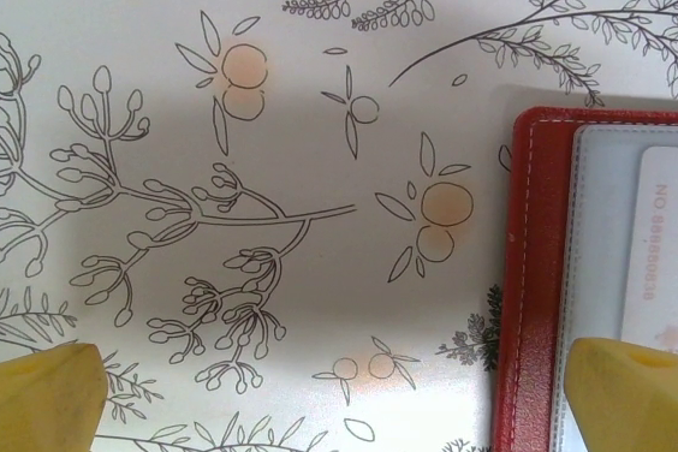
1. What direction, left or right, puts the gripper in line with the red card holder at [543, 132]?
right
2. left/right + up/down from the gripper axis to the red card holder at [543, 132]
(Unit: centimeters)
4.8cm to the right; 3.7cm up
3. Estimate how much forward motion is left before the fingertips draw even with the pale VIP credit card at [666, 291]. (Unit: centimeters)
about 2.0cm
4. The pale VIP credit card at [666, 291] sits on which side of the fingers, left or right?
right
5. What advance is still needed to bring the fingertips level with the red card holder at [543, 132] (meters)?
about 0.034m
